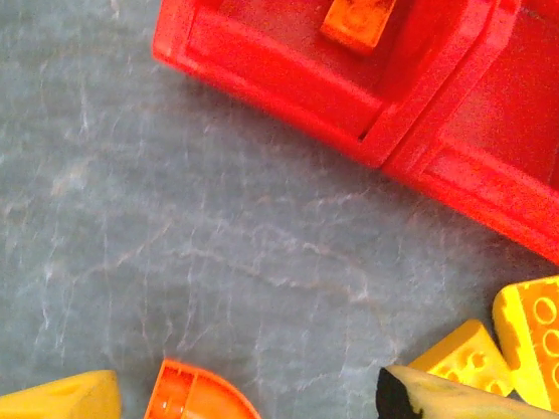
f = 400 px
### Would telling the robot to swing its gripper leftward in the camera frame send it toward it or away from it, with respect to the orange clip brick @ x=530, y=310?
away from it

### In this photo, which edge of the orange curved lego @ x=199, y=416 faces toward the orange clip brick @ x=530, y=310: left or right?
right

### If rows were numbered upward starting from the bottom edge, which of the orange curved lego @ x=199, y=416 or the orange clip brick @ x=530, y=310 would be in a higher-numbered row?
the orange clip brick

